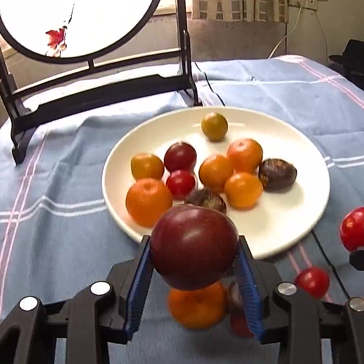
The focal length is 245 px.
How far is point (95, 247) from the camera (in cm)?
22.7
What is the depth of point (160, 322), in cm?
17.1
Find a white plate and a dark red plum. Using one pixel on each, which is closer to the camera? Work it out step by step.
White plate: at (292, 223), depth ≈ 21.9 cm
Dark red plum: at (194, 247), depth ≈ 9.4 cm
Compare the depths: 9.4 < 21.9
Answer: dark red plum
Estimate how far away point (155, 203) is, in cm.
21.9
